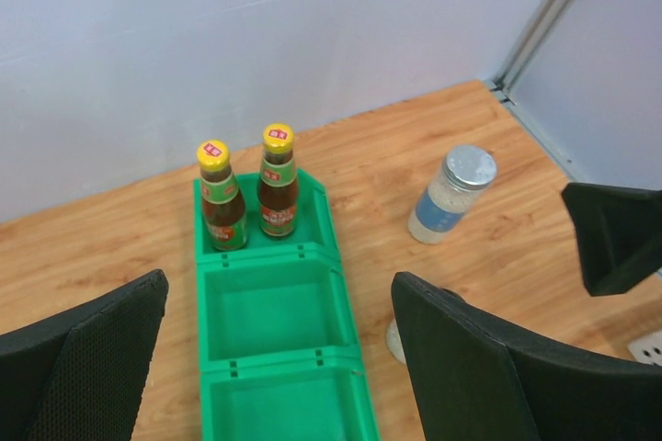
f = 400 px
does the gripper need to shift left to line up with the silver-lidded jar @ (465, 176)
No.
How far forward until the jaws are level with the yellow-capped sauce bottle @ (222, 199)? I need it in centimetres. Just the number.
21.7
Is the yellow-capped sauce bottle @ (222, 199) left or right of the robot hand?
left
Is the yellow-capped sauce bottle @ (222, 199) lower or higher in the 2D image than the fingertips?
Higher.
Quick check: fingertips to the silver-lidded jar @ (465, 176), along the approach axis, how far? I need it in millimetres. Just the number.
243
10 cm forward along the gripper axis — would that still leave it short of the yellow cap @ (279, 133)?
Yes.
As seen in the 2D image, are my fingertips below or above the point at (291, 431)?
Above.
